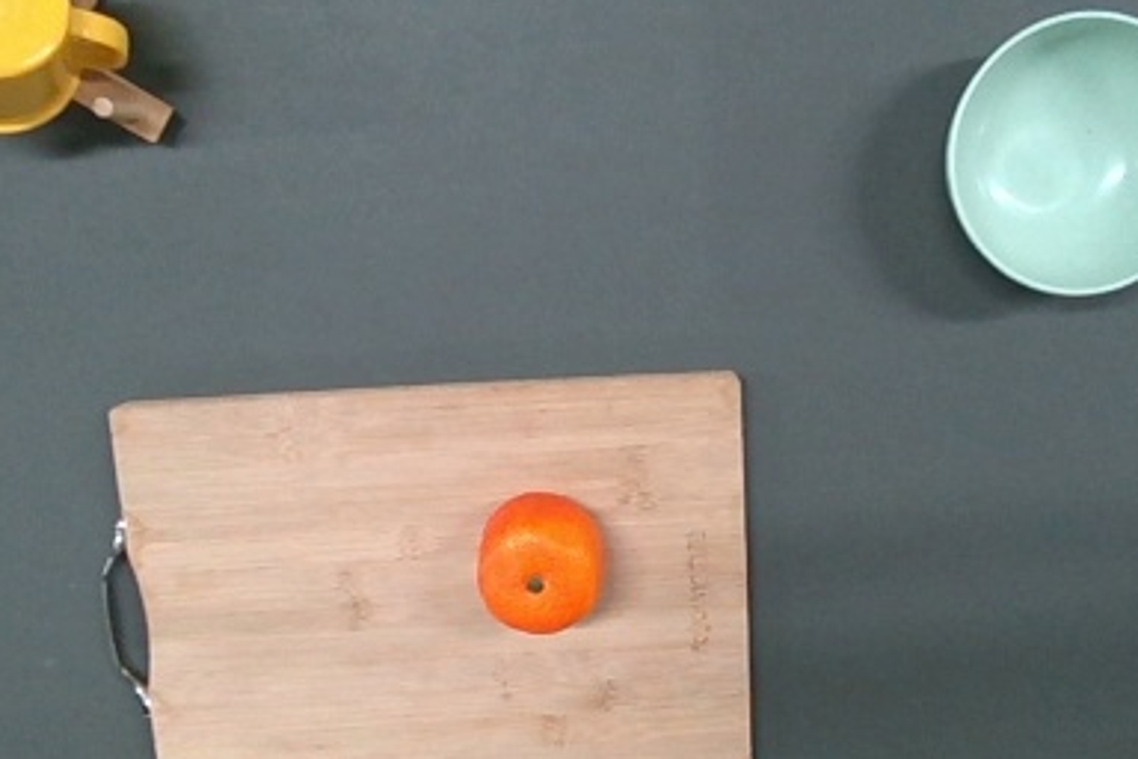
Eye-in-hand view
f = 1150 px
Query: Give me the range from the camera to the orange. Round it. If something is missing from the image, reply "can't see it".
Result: 56 cm
